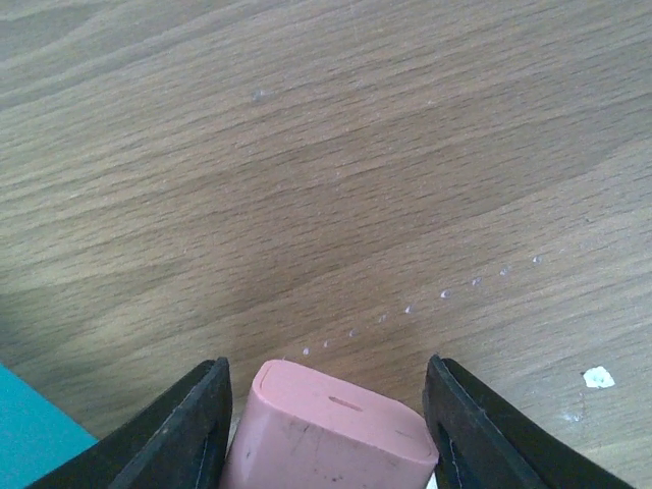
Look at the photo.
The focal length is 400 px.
I need the actual distance from the spot at pixel (542, 361) to the spot at pixel (9, 116), not the on-screen one. I need it in centimeters. Answer: Around 15.5 cm.
How much distance separates the camera from the spot at pixel (9, 141) in centimeters? Answer: Around 10.5 cm.
The spot at pixel (113, 301) and the spot at pixel (492, 104): distance in centimeters? Answer: Around 11.2 cm.
Measure the straight-line distance from the spot at pixel (9, 141) to the spot at pixel (292, 30). I need it in centimeters. Answer: Around 8.1 cm.
